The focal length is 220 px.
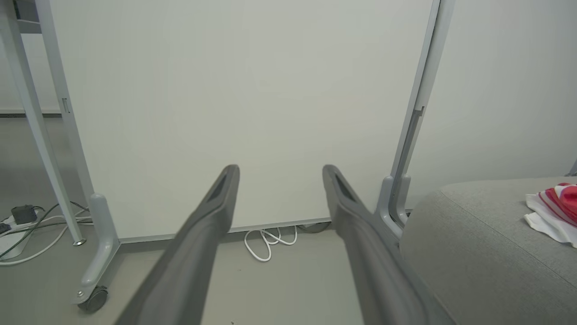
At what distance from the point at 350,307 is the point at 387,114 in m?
0.593

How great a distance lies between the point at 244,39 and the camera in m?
0.549

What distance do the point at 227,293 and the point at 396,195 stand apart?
27.52 inches

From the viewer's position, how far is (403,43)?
25.42 inches

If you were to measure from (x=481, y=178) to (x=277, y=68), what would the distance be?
1.020 m

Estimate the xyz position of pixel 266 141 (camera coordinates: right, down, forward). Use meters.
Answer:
(-0.067, -0.044, 0.667)

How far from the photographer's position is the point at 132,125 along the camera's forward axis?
1.857ft

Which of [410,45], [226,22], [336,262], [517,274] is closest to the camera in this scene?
[517,274]

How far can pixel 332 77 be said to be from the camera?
63.9 cm

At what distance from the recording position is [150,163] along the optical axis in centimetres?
61.4

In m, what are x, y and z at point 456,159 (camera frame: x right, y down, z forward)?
(0.681, 0.014, 0.881)

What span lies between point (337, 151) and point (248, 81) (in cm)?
35.8

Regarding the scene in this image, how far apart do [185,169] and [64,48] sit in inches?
15.51

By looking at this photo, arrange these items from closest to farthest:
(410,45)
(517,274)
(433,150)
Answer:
1. (517,274)
2. (410,45)
3. (433,150)

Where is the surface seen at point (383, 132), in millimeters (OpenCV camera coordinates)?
(324, -80, 752)

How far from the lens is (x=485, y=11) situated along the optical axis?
2.161 feet

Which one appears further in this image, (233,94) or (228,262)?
(228,262)

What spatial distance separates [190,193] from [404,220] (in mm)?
797

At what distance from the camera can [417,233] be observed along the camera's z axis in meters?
0.580

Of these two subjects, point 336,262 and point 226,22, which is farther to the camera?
point 336,262

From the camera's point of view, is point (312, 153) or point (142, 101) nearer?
point (142, 101)

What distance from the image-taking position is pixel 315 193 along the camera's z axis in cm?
78.2

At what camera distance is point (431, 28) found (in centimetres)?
65.0
